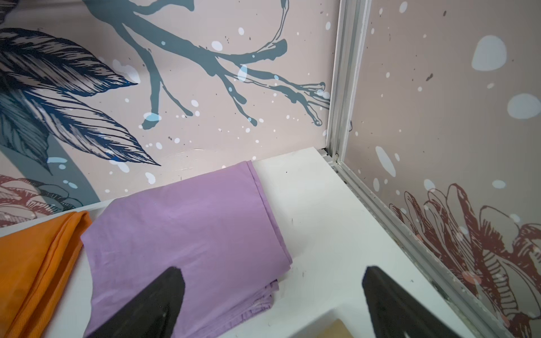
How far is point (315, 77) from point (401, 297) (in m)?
0.453

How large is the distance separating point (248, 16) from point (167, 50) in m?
0.159

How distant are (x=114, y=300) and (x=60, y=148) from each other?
0.312 metres

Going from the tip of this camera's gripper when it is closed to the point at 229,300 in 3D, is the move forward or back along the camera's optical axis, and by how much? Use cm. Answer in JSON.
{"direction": "forward", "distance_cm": 13.9}

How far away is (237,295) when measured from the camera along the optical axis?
235mm

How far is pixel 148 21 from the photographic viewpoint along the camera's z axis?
0.317 meters

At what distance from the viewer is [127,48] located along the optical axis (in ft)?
1.076

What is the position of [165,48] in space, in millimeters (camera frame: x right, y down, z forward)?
(-189, -202, 342)

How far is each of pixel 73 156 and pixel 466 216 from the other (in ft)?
2.280

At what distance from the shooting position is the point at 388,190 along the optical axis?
0.394 m

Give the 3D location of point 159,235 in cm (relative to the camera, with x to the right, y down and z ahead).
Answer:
(-18.9, 10.8, 32.4)

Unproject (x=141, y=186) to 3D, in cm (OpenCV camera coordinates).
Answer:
(-30.3, 4.0, 44.8)

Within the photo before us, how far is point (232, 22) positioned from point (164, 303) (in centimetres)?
40.5

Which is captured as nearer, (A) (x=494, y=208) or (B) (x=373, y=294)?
(B) (x=373, y=294)

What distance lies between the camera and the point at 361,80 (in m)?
0.403

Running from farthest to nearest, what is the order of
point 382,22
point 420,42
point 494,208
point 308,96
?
point 308,96 > point 382,22 > point 420,42 > point 494,208

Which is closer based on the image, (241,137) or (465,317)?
(465,317)

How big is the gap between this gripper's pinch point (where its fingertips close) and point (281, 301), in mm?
189

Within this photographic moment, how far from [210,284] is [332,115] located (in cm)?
42.3

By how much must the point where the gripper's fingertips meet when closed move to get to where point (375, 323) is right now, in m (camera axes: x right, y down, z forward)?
(0.047, 0.015, -0.010)

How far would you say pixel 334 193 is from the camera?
1.249 feet

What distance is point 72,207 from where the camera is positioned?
0.420 metres

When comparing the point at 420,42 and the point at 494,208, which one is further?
the point at 420,42

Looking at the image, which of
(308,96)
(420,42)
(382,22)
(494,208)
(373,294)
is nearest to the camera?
(373,294)

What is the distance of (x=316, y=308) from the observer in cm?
24.0

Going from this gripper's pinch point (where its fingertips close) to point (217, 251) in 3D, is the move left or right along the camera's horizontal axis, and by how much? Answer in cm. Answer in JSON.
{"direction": "left", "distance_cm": 7.8}

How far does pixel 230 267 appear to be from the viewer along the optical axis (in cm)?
26.0
